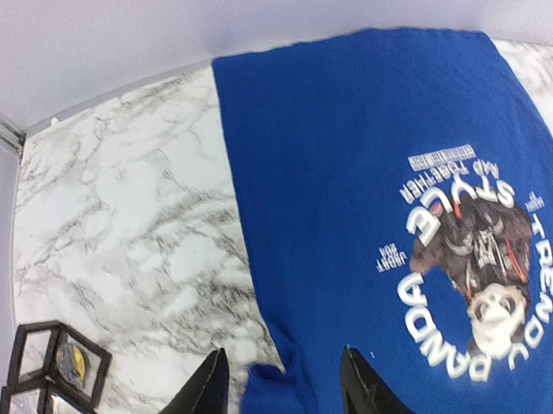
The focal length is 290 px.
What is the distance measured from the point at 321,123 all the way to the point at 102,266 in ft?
0.92

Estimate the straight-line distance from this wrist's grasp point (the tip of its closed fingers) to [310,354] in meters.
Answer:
0.15

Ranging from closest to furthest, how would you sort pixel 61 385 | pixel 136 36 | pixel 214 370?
1. pixel 214 370
2. pixel 61 385
3. pixel 136 36

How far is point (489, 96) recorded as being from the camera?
321 millimetres

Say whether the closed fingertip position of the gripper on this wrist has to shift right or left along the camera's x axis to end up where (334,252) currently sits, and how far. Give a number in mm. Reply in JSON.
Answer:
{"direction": "right", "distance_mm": 47}

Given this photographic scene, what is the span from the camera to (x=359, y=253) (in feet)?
0.84

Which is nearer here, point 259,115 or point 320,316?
point 320,316

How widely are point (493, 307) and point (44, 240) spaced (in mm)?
512

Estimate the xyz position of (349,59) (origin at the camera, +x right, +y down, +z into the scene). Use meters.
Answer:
(0.088, -0.200, 0.339)

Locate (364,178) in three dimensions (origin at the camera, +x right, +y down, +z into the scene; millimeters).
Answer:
(82, -34, 282)

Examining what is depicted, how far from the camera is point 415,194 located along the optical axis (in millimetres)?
275

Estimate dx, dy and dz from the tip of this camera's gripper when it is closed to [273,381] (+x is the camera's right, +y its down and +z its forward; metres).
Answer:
(-0.008, 0.093, 0.131)

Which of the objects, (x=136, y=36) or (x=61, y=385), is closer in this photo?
(x=61, y=385)

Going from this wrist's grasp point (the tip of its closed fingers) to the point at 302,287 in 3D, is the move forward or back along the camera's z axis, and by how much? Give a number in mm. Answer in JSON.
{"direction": "forward", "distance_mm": 157}

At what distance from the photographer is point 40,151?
31.6cm

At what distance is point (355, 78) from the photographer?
32.7 cm

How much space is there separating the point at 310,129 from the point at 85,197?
0.886 feet

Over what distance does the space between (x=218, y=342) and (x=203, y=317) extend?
0.03 m

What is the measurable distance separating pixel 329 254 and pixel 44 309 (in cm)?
32.6

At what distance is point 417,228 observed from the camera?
0.26 meters

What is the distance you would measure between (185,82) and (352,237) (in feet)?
0.91

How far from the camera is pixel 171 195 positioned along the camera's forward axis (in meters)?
0.28

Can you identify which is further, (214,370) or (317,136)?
(317,136)

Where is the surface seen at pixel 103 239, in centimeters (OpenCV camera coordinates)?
(-19.1, 2.8, 27.2)

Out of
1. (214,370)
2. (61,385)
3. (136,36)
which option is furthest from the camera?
(136,36)

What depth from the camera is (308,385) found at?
0.22 m

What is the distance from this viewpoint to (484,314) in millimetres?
232
